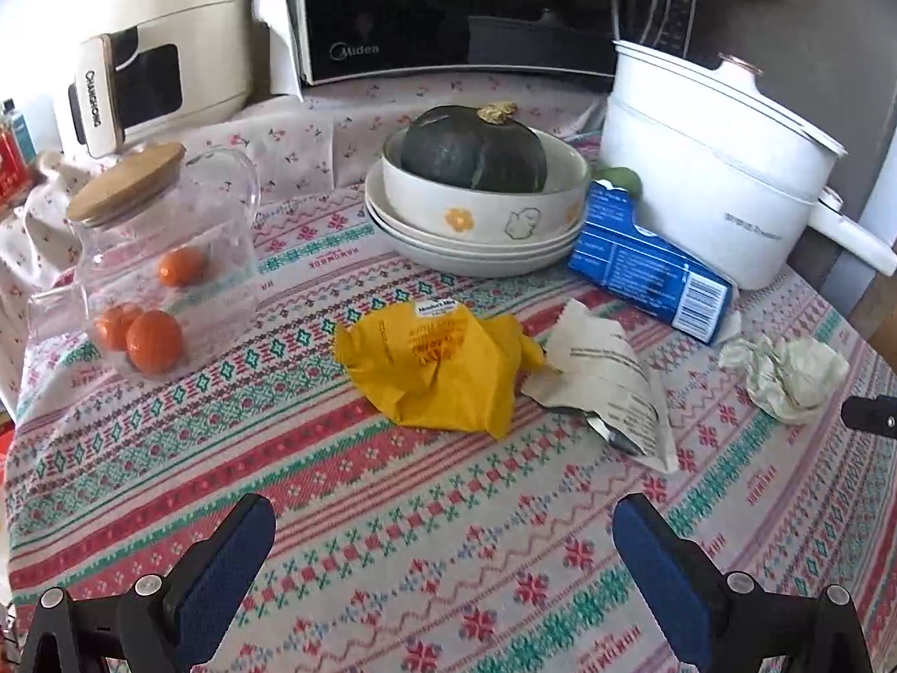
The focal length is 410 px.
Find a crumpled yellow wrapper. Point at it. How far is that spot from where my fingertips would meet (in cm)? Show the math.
Where the fingertips would meet: pixel (446, 486), depth ≈ 13.1 cm
Crumpled yellow wrapper: pixel (437, 364), depth ≈ 20.7 cm
Forward = object depth - fingertip depth = 20.7 - 13.1 = 7.6 cm
Right of the fingertips ≈ -0.5 cm
Down from the fingertips ≈ -4.3 cm
Total distance = √(forward² + right² + down²) = √(7.6² + (-0.5)² + (-4.3)²) = 8.7 cm
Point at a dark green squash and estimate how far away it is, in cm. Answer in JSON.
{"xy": [476, 146], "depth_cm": 20.8}
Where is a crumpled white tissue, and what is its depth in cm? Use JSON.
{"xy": [785, 374], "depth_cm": 19.3}
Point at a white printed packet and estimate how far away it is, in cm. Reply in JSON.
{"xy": [609, 378], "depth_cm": 19.8}
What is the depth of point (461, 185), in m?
0.216
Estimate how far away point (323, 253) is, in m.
0.295
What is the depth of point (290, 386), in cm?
21.9
